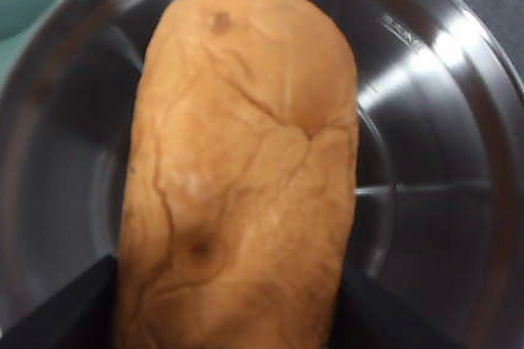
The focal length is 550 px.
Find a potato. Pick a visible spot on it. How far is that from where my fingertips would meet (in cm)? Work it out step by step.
Where the fingertips would meet: pixel (221, 272), depth ≈ 12.3 cm
Potato: pixel (238, 192), depth ≈ 9.8 cm
Ahead = object depth - fingertip depth = 9.8 - 12.3 = -2.5 cm
Right of the fingertips ≈ 0.3 cm
Down from the fingertips ≈ -2.0 cm
Straight-line distance = √(ahead² + right² + down²) = √((-2.5)² + 0.3² + (-2.0)²) = 3.2 cm
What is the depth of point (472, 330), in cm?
15.3
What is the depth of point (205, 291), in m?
0.096
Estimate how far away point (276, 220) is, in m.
0.098
